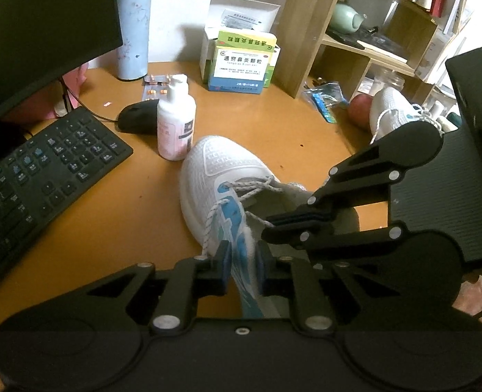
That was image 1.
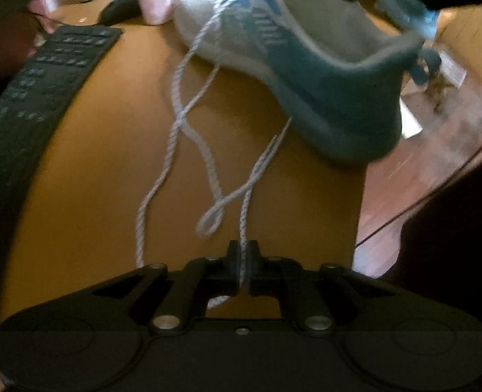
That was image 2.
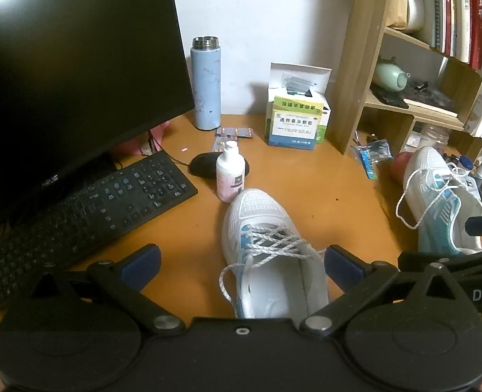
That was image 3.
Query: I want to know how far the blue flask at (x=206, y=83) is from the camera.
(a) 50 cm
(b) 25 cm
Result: a
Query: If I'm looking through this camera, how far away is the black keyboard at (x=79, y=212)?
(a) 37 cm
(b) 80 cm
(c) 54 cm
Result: a
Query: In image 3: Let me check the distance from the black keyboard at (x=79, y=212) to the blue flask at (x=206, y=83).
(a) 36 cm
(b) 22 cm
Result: a
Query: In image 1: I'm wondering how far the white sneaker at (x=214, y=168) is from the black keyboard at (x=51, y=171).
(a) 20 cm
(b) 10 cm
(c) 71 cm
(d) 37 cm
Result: a
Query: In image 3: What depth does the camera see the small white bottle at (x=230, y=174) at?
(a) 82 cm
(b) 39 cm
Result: b
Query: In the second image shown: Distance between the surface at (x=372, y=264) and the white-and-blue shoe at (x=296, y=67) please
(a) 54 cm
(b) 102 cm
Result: b
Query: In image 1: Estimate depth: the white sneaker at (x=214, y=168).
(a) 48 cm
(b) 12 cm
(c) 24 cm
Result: c
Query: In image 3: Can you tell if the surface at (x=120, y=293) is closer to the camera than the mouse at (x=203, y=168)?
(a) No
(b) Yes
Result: b
